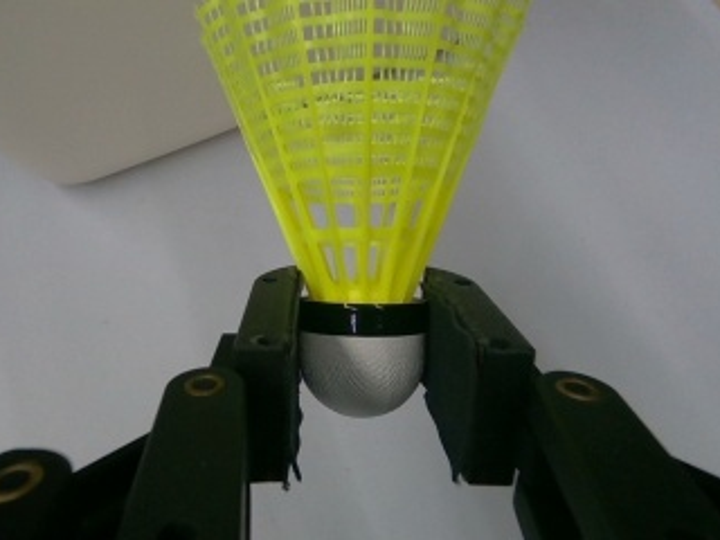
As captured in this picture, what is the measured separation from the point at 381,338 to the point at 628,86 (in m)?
0.224

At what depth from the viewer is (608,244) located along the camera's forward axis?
8.65 inches

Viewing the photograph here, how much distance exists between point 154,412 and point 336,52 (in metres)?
0.170

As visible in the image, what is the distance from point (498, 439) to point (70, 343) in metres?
0.192

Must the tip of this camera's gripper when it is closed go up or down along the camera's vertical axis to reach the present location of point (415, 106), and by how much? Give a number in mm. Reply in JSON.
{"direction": "up", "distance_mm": 32}

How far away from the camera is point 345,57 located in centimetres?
7.3

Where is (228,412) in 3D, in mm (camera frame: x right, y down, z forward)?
(-17, 18, 61)

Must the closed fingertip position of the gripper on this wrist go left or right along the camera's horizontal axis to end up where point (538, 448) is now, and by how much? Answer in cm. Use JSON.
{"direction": "right", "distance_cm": 2.7}

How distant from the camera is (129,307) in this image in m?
0.206

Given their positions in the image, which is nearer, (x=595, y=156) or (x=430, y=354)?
(x=430, y=354)

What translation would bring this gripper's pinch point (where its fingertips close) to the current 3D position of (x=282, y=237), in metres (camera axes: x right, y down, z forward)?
(-0.033, -0.021, 0.105)

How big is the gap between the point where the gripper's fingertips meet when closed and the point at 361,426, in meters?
0.096

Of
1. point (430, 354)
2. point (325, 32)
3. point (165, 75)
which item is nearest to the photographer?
point (325, 32)

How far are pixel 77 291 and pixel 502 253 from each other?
7.42 inches

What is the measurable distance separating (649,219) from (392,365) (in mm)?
183

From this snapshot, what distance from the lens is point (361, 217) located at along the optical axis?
0.271ft

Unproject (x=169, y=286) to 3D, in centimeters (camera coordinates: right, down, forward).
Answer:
(-8.4, 0.8, 20.9)

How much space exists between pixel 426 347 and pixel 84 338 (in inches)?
6.68

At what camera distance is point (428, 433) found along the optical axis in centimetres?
19.2

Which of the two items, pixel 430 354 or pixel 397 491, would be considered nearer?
pixel 430 354

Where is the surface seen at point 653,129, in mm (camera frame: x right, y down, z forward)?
(134, -65, 238)

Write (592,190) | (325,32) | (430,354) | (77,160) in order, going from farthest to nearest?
(592,190) > (77,160) > (430,354) > (325,32)

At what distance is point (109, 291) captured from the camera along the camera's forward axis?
8.19 inches

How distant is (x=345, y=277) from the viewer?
8.8 centimetres

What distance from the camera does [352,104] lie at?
0.249ft

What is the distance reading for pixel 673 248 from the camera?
0.219 m

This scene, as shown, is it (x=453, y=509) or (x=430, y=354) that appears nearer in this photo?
(x=430, y=354)
